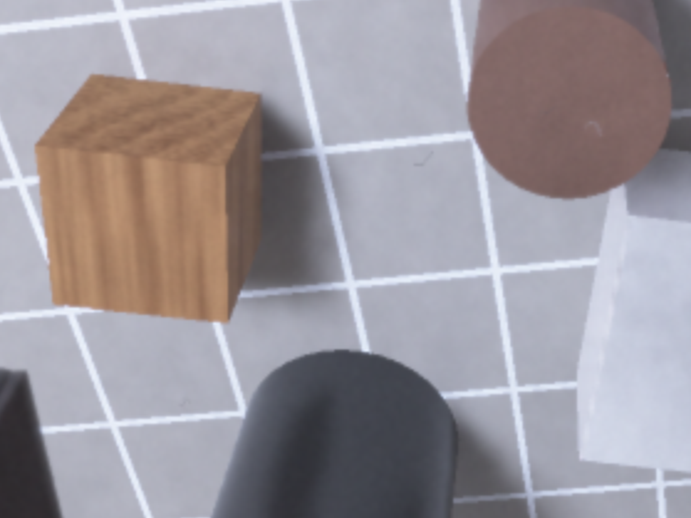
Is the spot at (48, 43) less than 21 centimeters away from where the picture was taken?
No

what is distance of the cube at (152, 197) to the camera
Roughly 24.6 centimeters

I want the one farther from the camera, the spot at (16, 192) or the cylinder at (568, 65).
The spot at (16, 192)

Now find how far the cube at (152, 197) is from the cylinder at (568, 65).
Roughly 8.5 centimeters

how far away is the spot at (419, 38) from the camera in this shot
Roughly 26.0 centimeters

